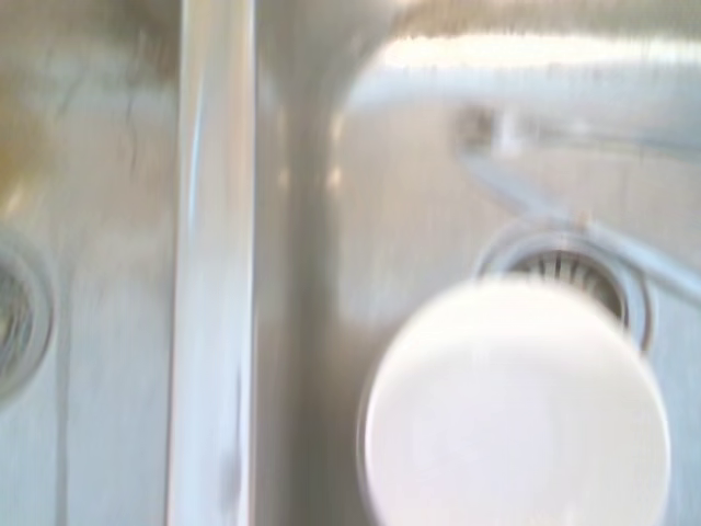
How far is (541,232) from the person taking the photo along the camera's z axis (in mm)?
436

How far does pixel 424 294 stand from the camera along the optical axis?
0.429 metres

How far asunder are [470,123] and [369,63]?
0.261 ft

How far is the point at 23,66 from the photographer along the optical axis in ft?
1.434

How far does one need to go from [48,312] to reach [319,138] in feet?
0.675

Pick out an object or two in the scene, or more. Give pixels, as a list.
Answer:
- white bowl (514, 406)

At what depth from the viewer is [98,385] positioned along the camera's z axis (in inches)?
16.35

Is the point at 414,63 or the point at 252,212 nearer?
the point at 252,212

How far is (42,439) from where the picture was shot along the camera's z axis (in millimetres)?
410

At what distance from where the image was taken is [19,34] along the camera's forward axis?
0.439 meters

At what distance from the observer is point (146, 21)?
44.1 cm

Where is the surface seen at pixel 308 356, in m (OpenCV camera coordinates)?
(-0.032, 0.057, 0.412)

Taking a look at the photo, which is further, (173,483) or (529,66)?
(529,66)

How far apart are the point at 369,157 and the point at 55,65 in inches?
8.52

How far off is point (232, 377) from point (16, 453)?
0.252 meters

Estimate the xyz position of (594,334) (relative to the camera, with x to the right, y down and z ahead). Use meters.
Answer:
(0.122, 0.035, 0.344)

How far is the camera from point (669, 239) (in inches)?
17.26
